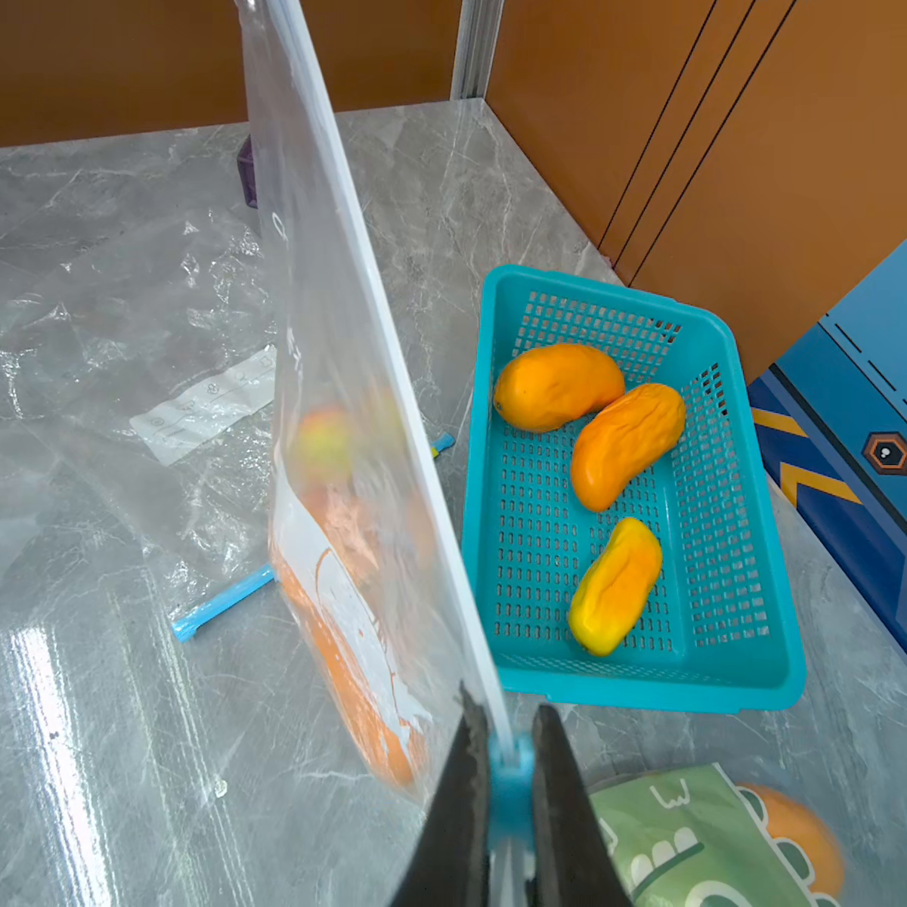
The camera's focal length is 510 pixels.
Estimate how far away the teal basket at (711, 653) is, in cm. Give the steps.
Physical span ≈ 35.6 cm
Edges: (628, 707), (651, 294)
Span in pixels = sqrt((651 - 628)^2 + (707 - 294)^2) = 414 px
Distance from the camera = focal length * physical span / span in pixels = 510 * 35.6 / 414 = 43.9 cm
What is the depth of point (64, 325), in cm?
45.9
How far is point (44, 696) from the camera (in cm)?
34.4
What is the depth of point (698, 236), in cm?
58.7
